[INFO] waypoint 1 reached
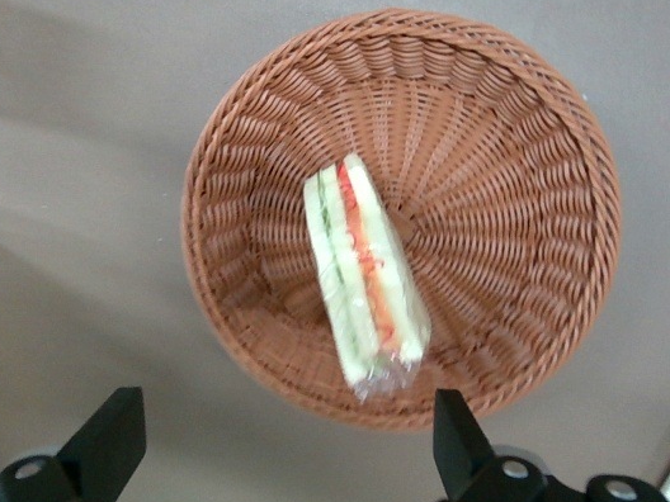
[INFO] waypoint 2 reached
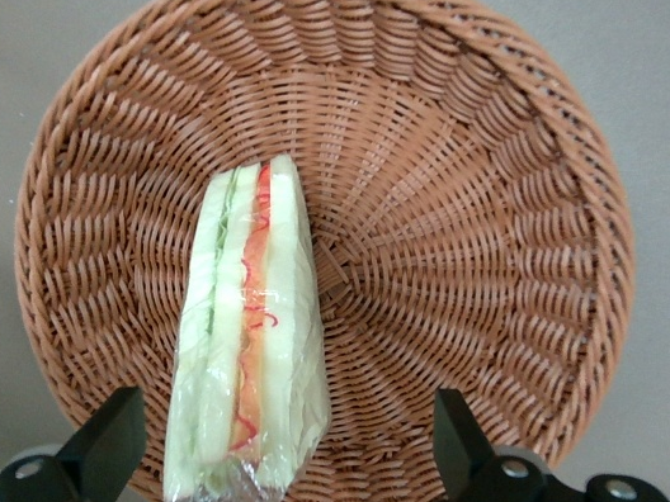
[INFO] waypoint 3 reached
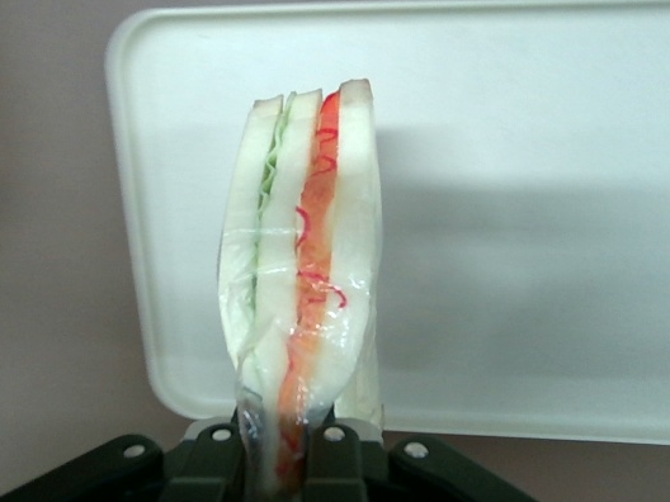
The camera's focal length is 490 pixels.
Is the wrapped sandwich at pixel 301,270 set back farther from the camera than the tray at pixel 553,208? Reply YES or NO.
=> NO
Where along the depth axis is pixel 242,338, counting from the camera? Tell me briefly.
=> It's about 0.131 meters away.
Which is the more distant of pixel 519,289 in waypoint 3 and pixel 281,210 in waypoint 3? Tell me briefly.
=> Probably pixel 519,289 in waypoint 3.
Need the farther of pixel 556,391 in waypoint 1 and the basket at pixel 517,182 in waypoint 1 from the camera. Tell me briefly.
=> The more distant is pixel 556,391 in waypoint 1.
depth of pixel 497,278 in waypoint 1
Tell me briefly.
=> Roughly 0.371 meters.
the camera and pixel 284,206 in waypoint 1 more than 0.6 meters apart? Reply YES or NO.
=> NO
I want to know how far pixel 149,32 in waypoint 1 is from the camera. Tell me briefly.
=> Somewhere near 0.362 meters.
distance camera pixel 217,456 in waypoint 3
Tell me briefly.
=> Around 0.109 meters.
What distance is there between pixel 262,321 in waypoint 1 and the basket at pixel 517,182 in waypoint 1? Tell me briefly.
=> About 0.216 meters, straight-line.
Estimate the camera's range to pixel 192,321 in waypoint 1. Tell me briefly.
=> 0.427 meters.
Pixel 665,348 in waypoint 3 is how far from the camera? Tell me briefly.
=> 0.310 meters or so.
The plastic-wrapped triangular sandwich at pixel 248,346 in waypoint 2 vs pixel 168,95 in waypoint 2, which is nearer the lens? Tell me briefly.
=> It's the plastic-wrapped triangular sandwich at pixel 248,346 in waypoint 2.
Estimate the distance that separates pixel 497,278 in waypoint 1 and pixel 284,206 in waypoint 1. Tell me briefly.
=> It comes to 0.171 meters.
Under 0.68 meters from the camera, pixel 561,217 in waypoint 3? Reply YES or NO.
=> YES
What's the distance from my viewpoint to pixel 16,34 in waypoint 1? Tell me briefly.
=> 0.372 meters, roughly.
